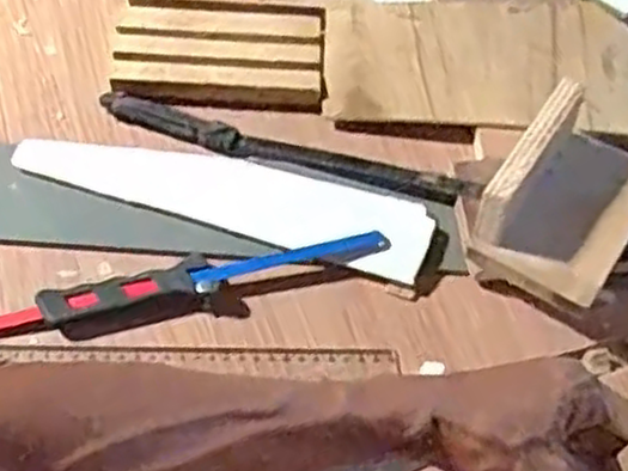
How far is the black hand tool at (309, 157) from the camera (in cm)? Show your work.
Opposite edges: (101, 97), (477, 194)
Actual size parallel to the image plane: about 29.3 cm
Size in pixels = sqrt((477 - 101)^2 + (194 - 97)^2) = 388 px
Focal length: about 900 px
Distance from the camera = focal length * actual size / size in pixels = 900 * 29.3 / 388 = 68.0 cm
